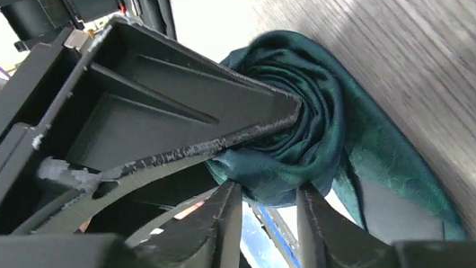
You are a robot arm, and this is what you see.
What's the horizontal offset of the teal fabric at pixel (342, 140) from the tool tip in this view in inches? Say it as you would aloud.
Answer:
right: one inch
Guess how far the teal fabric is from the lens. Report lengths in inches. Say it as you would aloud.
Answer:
six inches
